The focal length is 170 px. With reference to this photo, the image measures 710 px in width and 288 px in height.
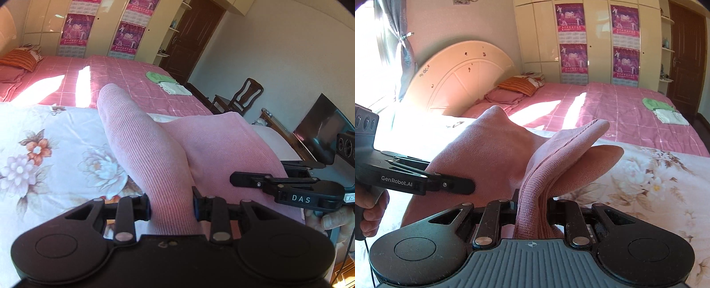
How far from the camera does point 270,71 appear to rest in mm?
2018

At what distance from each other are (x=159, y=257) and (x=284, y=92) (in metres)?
2.604

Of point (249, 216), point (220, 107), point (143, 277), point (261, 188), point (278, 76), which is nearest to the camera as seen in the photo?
point (143, 277)

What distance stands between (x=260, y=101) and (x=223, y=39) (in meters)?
1.489

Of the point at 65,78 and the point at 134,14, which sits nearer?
the point at 65,78

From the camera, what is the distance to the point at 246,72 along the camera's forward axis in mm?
2371

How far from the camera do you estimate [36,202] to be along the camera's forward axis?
0.163 m

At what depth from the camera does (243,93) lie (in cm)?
246.7

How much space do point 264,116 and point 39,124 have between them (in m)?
2.381

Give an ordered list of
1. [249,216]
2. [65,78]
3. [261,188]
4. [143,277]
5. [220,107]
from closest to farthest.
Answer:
[143,277], [249,216], [261,188], [65,78], [220,107]

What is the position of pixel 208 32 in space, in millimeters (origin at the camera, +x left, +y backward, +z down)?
(-685, -2601, -2347)

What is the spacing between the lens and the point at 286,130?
6.181 ft

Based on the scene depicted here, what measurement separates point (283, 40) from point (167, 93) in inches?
85.86

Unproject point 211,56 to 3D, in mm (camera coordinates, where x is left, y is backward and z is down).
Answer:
(-750, -2880, -1904)

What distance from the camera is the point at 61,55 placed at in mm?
1473

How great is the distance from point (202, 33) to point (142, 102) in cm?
263.5

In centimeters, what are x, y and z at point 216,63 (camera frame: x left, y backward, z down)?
(-81.3, -282.9, -171.6)

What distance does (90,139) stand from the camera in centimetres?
28.9

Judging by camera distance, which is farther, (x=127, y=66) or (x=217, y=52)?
(x=217, y=52)

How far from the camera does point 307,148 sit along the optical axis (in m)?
1.506

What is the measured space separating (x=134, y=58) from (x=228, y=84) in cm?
166.0

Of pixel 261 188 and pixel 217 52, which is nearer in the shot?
pixel 261 188

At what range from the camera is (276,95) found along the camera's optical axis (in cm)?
201.1
